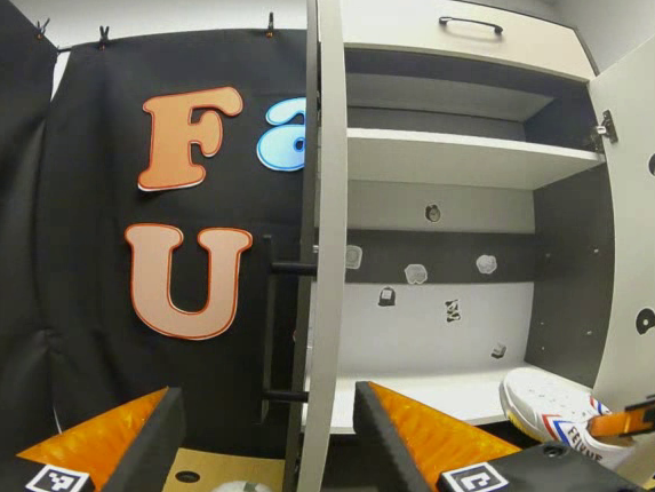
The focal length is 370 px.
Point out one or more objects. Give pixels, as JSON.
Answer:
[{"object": "handle", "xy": [470, 23]}]

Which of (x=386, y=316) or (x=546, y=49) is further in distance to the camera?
(x=386, y=316)

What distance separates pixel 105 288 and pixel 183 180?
0.441 metres

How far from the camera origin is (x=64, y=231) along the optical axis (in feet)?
3.004

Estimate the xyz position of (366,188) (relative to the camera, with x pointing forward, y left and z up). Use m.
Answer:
(0.780, -0.086, 0.140)

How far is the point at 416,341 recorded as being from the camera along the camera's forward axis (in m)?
0.800

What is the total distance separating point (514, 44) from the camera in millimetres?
531

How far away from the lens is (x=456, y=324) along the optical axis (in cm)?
81.0

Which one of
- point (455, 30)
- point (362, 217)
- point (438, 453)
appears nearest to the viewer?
point (438, 453)

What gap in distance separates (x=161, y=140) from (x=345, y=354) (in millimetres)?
831

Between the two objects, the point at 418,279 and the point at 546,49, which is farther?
the point at 418,279

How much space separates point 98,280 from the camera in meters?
0.931

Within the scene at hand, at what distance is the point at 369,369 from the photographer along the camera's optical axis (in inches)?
31.26

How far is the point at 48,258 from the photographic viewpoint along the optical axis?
2.976ft

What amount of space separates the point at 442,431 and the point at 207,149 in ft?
3.337

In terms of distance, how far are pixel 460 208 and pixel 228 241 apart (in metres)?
0.601

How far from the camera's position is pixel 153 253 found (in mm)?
938

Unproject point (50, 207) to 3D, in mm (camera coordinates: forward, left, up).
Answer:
(907, 865, 124)
